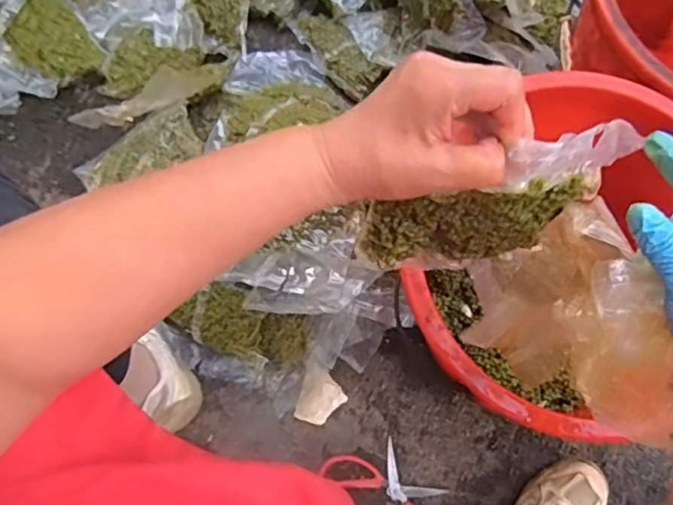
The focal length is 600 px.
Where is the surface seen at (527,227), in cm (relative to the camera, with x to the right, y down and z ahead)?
(13.8, -1.8, 41.3)

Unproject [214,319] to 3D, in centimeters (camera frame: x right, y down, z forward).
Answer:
(-14.8, 8.5, 77.8)

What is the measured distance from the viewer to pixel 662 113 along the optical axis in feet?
1.810

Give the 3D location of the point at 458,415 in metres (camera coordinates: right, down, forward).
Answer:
(0.169, 0.225, 0.798)

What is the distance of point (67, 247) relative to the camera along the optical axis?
0.304 metres

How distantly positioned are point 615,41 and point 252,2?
0.578 meters

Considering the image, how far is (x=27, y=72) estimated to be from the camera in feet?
3.064

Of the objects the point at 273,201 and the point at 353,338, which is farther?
the point at 353,338

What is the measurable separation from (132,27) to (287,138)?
2.358ft

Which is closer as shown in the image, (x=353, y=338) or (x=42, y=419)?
(x=42, y=419)

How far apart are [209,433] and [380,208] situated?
0.530m

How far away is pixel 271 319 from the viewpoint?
772 millimetres

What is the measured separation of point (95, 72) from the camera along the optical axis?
3.116 ft

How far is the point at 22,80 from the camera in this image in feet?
2.961

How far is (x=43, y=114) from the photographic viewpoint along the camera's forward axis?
0.969m

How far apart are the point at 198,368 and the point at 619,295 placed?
0.606 metres

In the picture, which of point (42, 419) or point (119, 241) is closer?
point (119, 241)

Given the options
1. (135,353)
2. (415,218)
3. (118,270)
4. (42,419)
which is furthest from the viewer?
(135,353)

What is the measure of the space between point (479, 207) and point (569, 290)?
108 millimetres

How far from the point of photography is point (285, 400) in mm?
811

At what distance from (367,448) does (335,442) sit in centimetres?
4.4

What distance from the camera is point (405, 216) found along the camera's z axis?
405 millimetres

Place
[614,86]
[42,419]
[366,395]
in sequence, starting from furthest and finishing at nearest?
1. [366,395]
2. [614,86]
3. [42,419]
